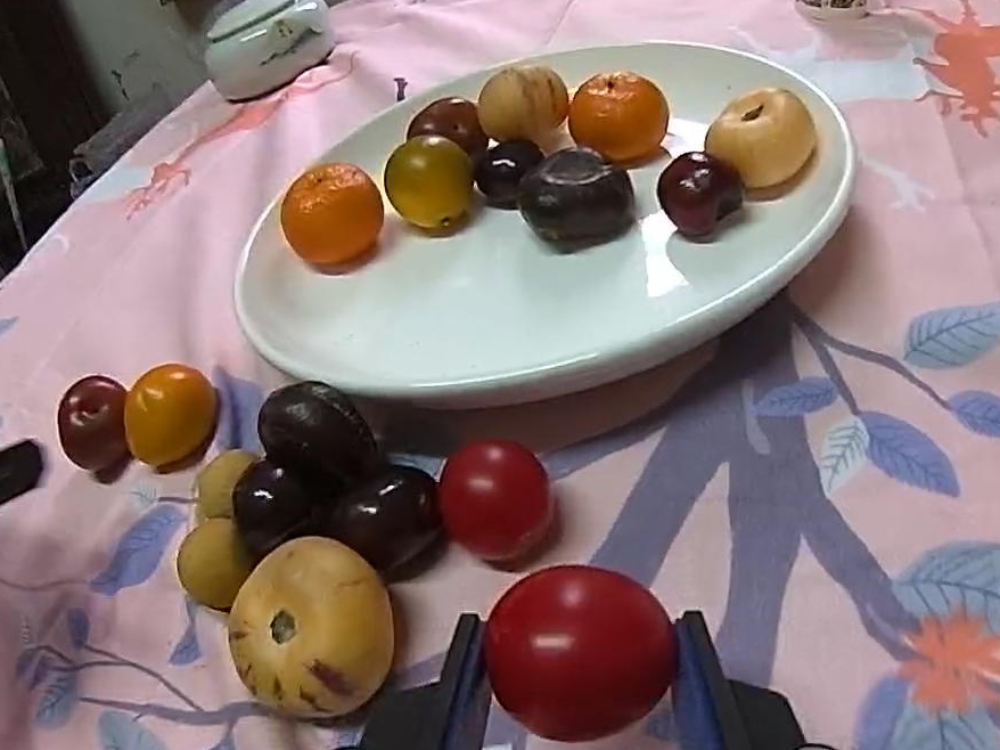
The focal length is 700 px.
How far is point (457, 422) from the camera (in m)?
0.225
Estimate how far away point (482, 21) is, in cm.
51.1
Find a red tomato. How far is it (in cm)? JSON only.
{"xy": [579, 668], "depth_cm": 10.5}
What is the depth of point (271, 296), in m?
0.263
